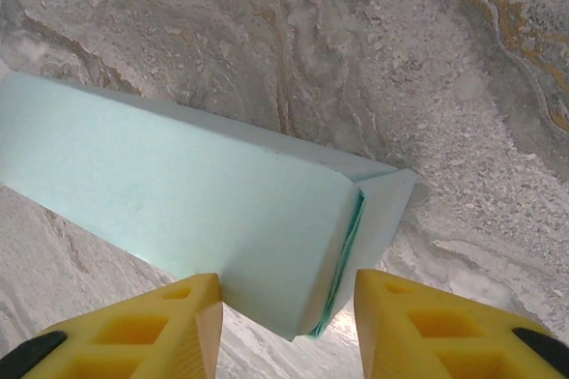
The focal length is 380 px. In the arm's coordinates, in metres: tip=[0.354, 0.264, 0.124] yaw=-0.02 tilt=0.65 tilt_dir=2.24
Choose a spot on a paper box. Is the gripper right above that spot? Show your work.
Paper box: pixel (197, 190)
Where the gripper would land: (289, 290)
Error right in the image ~ -0.028 m
Error up in the image ~ 0.024 m
Image right, in the arm's axes = (cos(yaw), sin(yaw)) = (cos(-0.02), sin(-0.02)) = (1.000, -0.020)
Image up, in the arm's axes = (-sin(yaw), cos(yaw)) = (0.020, 1.000)
Move = error right * image right + error up * image up = -0.028 * (1.000, -0.020) + 0.024 * (0.020, 1.000) = (-0.028, 0.025) m
New position = tip + move = (0.354, 0.264) + (-0.028, 0.025) = (0.326, 0.289) m
Distance to move = sqrt((-0.028)**2 + 0.025**2) = 0.038 m
Lined up (within 0.02 m)? 0.038 >= 0.02, so no
